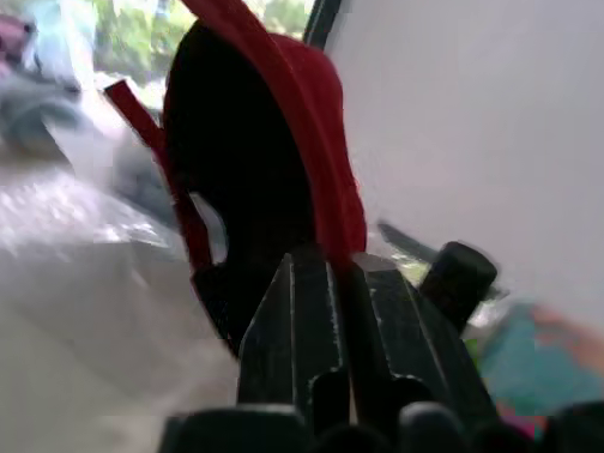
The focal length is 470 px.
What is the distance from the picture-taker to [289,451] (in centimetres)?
5.5

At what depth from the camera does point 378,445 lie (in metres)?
0.059

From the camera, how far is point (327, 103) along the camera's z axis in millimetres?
130

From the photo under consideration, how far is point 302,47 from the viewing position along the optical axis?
0.138 m

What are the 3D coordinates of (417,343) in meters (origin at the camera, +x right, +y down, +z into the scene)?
(0.018, 0.018, 0.073)

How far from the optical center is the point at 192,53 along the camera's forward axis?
0.160 m

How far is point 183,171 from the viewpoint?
0.186 meters

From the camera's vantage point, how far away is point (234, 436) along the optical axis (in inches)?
2.21

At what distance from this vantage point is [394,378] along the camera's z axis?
6.9 cm

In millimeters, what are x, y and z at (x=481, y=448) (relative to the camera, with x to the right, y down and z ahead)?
(23, 28, 59)

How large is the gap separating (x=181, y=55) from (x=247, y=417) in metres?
0.136

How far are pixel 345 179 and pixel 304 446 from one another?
0.073m

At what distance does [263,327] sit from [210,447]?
23mm

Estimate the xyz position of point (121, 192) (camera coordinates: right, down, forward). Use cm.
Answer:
(-16.3, -3.1, 42.8)

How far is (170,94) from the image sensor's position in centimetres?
17.5
